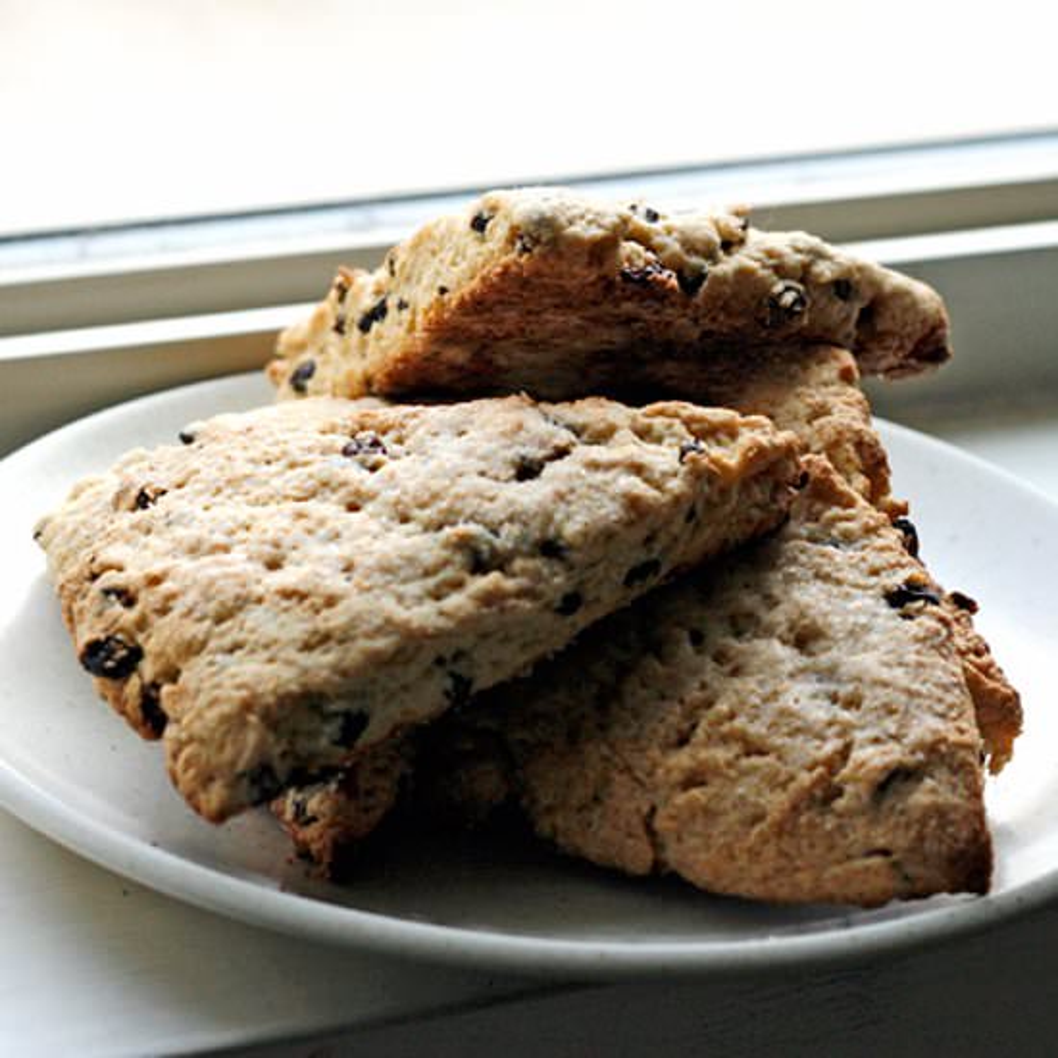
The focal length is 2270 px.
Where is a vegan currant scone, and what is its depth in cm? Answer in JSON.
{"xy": [377, 564], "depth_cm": 31.5}
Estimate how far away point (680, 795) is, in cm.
31.5
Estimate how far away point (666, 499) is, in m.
0.324
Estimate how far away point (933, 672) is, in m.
0.322
